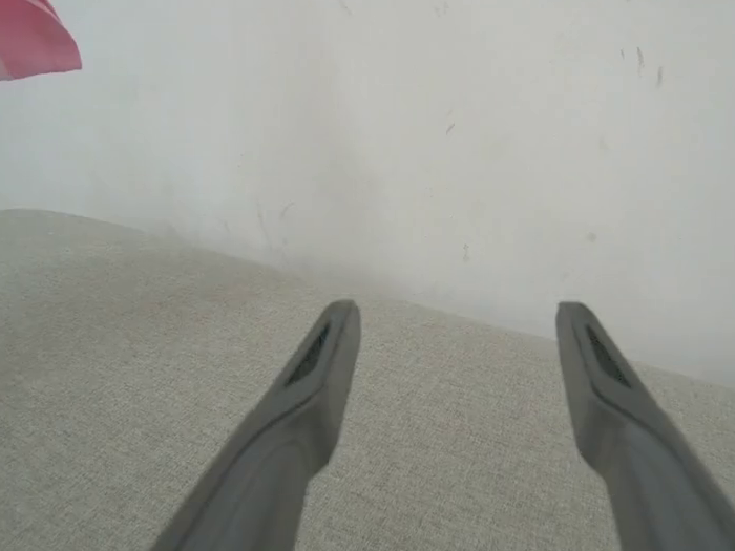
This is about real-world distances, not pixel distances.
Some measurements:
Can you measure point (646,66) to point (256,321)? A rough figure will do. Write numbers in words. Answer: thirty-six centimetres
Which of point (69,397) or point (253,280) is the shorter distance from the camera? Answer: point (69,397)
please estimate depth for point (473,77)
A rough figure will do. Write numbers in words. Answer: forty-seven centimetres
Estimate depth: point (646,66). A rough figure will do. Write numbers in words. Answer: thirty-nine centimetres
